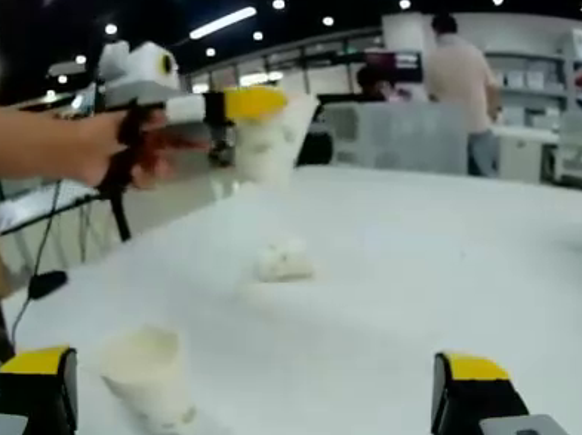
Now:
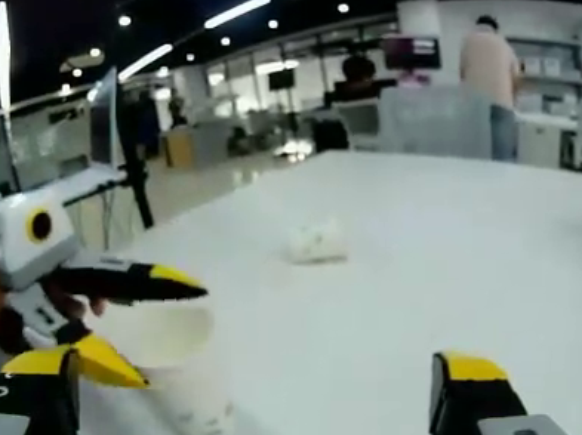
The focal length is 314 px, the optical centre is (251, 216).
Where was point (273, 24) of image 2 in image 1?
[258, 36]
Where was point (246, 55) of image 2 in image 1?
[230, 66]
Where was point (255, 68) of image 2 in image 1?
[239, 79]
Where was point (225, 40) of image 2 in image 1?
[210, 51]
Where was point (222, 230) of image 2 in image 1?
[195, 245]
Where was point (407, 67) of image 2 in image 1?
[390, 81]
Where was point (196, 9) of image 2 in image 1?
[182, 19]
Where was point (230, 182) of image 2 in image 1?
[210, 194]
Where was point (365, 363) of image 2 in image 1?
[324, 380]
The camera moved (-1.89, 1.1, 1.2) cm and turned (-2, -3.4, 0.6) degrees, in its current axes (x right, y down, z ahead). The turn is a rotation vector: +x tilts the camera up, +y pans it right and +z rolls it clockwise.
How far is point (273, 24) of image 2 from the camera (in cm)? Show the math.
Same point in image 1: (258, 36)
Lens distortion: too large to triangulate
Depth by eye ≈ 523.3 cm
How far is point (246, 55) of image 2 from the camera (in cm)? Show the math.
Same point in image 1: (230, 66)
Lens distortion: too large to triangulate
Depth by eye ≈ 553.6 cm
